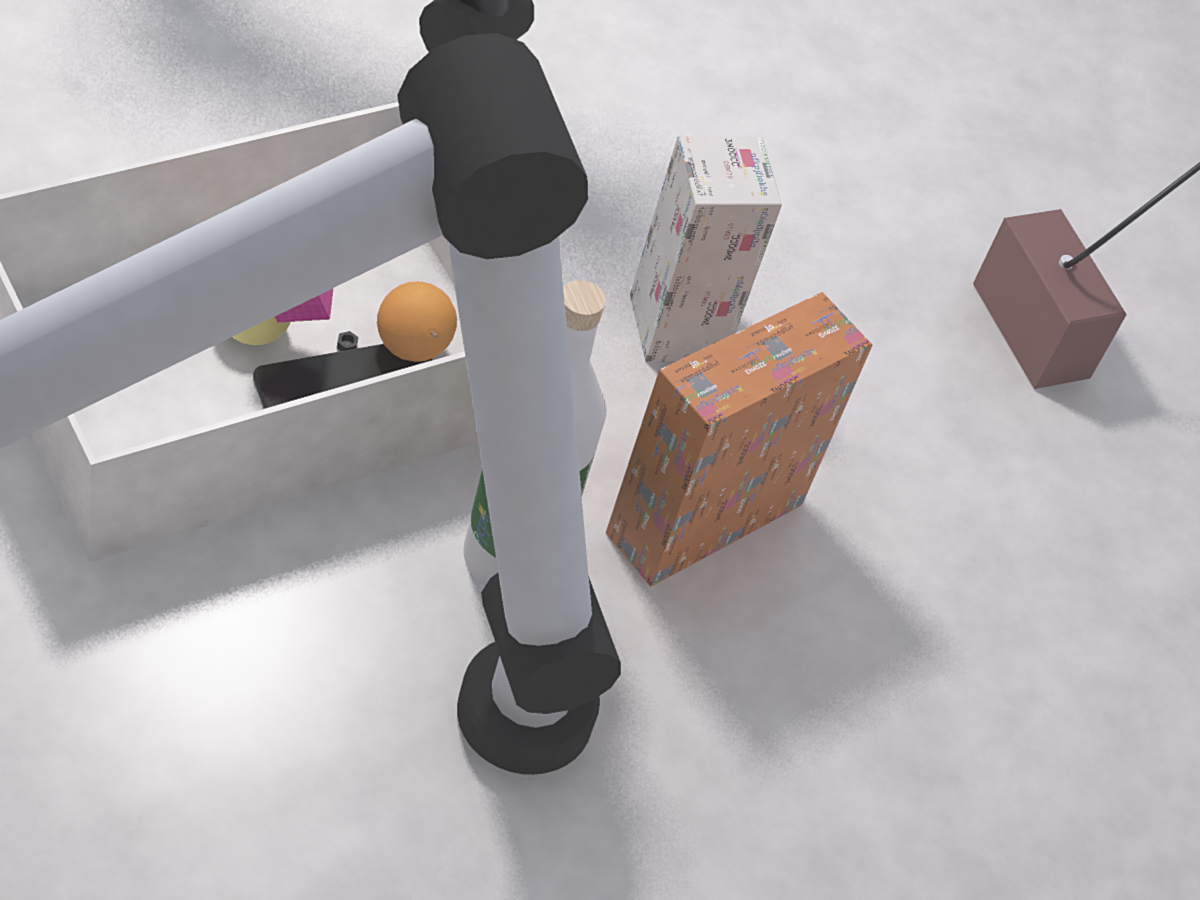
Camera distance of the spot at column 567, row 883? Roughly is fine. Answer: It's 1.6m away.
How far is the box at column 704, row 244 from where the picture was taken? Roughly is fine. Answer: It's roughly 1.8m from the lens.
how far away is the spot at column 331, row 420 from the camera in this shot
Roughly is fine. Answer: Roughly 1.7m.
